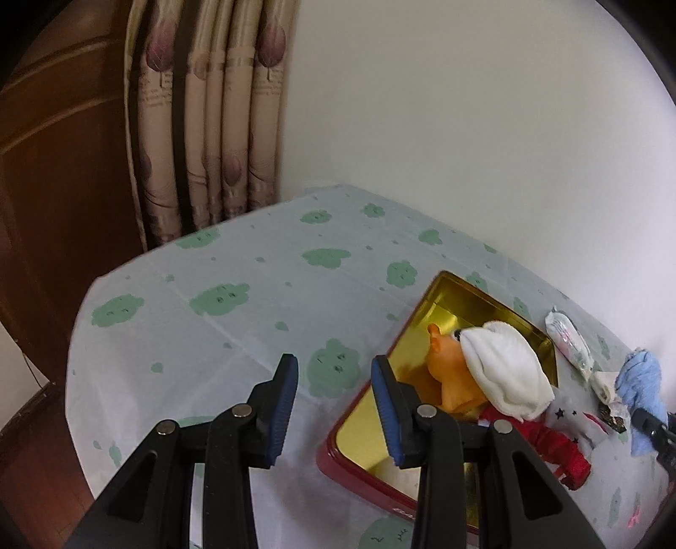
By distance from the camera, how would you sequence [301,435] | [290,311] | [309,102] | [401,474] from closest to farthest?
1. [401,474]
2. [301,435]
3. [290,311]
4. [309,102]

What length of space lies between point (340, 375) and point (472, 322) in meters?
0.18

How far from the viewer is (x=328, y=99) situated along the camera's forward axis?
512 mm

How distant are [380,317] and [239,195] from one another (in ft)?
1.93

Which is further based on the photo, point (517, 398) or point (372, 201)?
point (372, 201)

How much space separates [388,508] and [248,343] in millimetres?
173

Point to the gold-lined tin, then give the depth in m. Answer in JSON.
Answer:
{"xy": [485, 302], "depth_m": 0.262}

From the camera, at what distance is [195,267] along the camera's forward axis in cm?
27.4

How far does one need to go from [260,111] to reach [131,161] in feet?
1.18

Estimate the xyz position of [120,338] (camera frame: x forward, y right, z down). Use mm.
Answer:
(182, -202, 45)

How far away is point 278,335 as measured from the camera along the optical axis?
22.9 cm

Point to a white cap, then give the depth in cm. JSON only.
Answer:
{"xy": [502, 367], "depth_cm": 14.3}

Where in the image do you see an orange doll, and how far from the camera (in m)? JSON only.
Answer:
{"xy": [447, 372], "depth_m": 0.189}

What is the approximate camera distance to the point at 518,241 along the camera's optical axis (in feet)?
1.40

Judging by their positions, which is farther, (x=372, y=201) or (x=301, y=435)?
(x=372, y=201)

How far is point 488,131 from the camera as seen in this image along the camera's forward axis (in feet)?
1.19

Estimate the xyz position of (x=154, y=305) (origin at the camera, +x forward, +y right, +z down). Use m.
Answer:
(0.220, -0.184, 0.014)

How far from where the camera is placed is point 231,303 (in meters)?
0.25

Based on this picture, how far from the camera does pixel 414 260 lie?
38.1cm

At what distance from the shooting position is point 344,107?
50.3 cm

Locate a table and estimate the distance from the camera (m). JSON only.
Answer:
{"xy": [237, 304], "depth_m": 0.246}
